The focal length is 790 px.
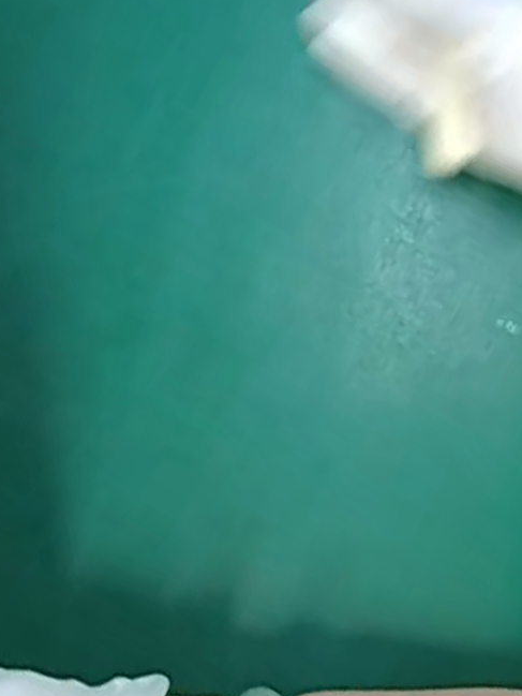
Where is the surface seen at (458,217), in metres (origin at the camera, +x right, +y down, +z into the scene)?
(0.097, -0.065, 0.375)

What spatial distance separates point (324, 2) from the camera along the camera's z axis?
0.391m

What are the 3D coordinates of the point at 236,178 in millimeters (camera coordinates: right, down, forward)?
(-12, -88, 396)

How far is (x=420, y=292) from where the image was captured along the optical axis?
37.6 cm

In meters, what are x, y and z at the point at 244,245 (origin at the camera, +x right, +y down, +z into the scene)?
(-0.007, -0.052, 0.389)

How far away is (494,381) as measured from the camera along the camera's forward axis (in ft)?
1.205

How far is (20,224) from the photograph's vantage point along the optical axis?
40.8cm

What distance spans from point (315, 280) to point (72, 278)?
119 millimetres

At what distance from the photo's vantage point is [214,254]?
0.391m

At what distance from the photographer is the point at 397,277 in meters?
0.378

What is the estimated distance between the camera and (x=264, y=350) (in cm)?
38.2

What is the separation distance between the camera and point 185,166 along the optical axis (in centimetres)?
40.3

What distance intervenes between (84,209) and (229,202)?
0.243ft

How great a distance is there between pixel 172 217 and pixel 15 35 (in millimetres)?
141

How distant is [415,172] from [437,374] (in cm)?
10.0

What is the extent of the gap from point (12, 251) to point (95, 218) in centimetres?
4.3

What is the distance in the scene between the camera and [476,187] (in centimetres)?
37.3
